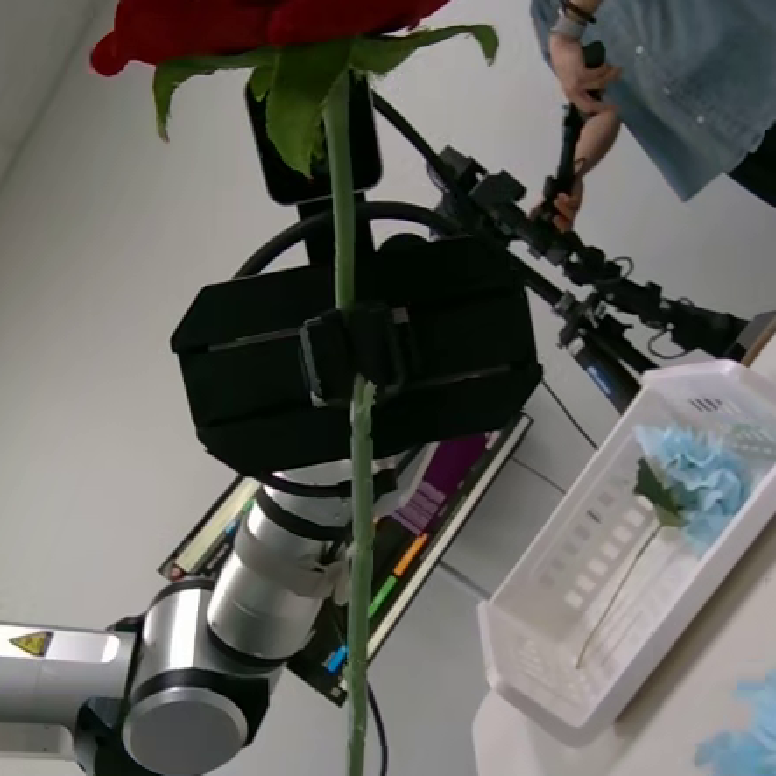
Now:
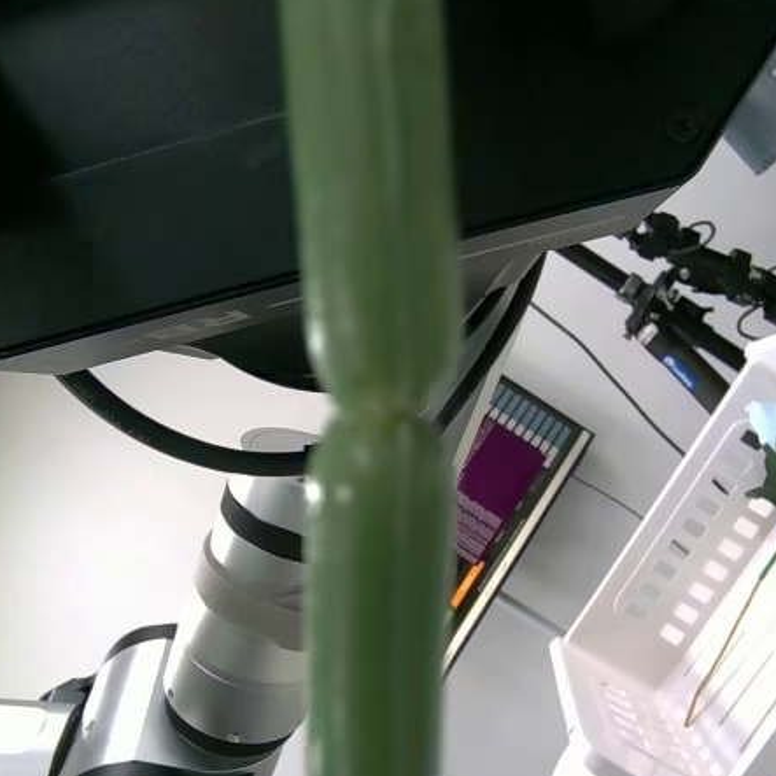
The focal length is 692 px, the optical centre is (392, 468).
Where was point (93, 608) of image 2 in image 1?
[52, 566]
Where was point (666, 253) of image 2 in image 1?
[593, 281]
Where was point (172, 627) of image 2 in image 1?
[204, 581]
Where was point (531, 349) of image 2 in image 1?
hidden
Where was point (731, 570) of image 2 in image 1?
[621, 550]
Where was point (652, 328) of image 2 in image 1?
[579, 341]
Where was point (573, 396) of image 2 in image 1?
hidden
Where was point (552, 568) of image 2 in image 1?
[489, 541]
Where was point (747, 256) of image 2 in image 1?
[658, 289]
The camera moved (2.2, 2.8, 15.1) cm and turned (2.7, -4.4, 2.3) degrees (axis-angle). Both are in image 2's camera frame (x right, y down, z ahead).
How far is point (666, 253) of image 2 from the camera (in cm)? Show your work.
Same point in image 1: (593, 281)
Lens distortion: small
With the camera's turn undone = (593, 281) rotated by (-2.7, 4.4, -2.3) degrees = (642, 302)
Shift in y = 302 - 253 = 49 px
Pixels from centre = 302 - 468 = -166 px
Depth = (focal length * move down - pixels from centre * move ahead) / shift = (692 * 2.8 - (-166) * 15.1) / 49 = (1937.6 - (-2506.6)) / 49 = 4444.2 / 49 = 90.7 cm
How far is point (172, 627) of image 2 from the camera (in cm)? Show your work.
Same point in image 1: (204, 581)
Lens distortion: small
With the camera's turn undone = (204, 581) rotated by (-2.7, 4.4, -2.3) degrees = (264, 619)
Shift in x = 264 - 172 = 92 px
Pixels from centre = 264 - 392 = -128 px
Depth = (focal length * move right - pixels from centre * move ahead) / shift = (692 * 2.2 - (-128) * 15.1) / 92 = (1522.4 - (-1932.8)) / 92 = 3455.2 / 92 = 37.6 cm
